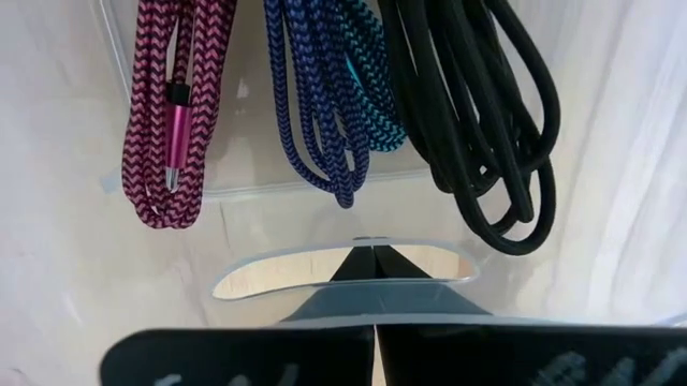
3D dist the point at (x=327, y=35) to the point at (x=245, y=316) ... 122 millimetres
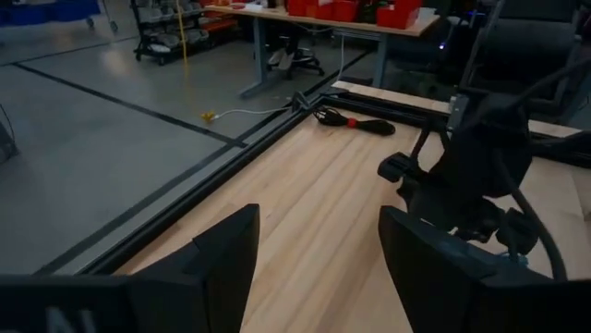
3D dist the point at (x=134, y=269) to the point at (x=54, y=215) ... 1875 millimetres
